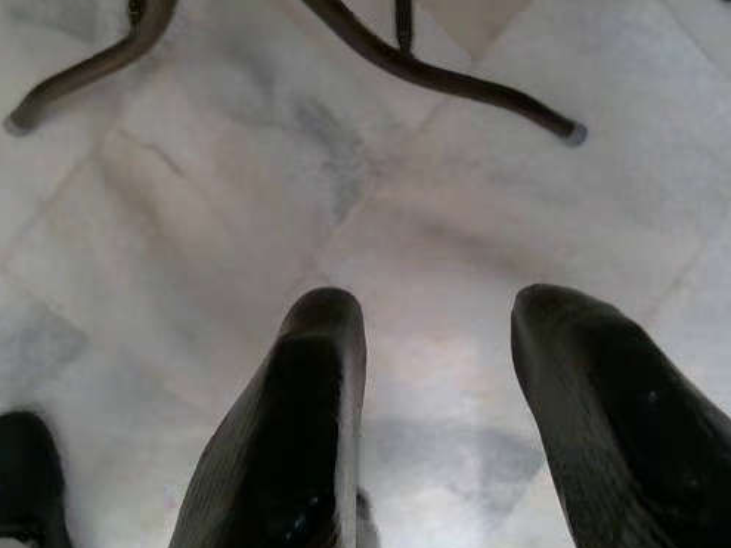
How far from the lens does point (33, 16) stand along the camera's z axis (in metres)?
0.70

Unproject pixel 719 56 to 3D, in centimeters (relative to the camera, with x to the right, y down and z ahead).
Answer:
(42.2, -25.9, 69.3)

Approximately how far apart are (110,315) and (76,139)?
20.5 centimetres

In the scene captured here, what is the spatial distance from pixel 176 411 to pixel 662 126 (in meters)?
0.63

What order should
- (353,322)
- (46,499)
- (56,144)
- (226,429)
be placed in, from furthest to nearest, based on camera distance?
1. (56,144)
2. (46,499)
3. (353,322)
4. (226,429)

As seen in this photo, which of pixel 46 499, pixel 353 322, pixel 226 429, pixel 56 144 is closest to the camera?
pixel 226 429

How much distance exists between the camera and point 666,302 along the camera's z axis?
64.4 centimetres

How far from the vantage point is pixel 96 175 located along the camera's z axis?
0.67 meters

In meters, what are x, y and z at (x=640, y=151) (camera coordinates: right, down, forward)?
(0.313, -0.140, 0.668)

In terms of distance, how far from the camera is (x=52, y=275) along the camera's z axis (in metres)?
0.65

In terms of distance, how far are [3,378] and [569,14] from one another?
754mm

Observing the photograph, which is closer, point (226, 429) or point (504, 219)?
point (226, 429)

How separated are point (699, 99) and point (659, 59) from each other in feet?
0.22

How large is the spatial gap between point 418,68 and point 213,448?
1.662ft

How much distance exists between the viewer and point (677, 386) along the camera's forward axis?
0.07 metres

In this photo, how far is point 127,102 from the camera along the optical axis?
2.228 ft

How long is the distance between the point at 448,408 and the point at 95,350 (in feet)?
1.25

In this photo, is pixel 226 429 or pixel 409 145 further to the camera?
pixel 409 145

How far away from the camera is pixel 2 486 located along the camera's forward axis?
58.9 cm

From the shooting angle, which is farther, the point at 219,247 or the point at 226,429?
the point at 219,247

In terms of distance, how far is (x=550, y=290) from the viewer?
0.09 meters

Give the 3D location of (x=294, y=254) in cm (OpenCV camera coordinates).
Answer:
(-7.7, -2.1, 65.1)

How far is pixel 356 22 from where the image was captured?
0.47 meters
